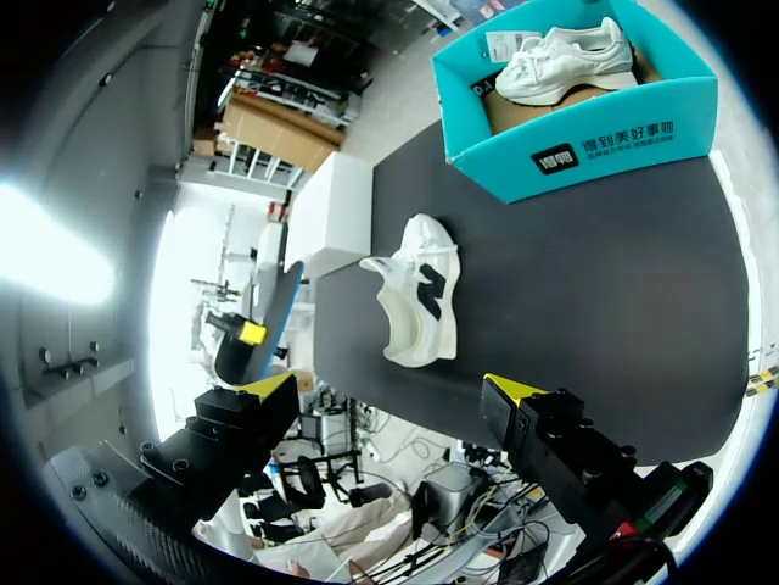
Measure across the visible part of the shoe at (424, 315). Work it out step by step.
Actual span ~ 25.2 cm
Endpoints: (403, 234), (437, 360)
Span in the image = sqrt((437 - 403)**2 + (360 - 234)**2) = 131 px
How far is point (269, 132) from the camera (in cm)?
273.2
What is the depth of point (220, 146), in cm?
338.0
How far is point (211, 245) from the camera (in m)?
3.799
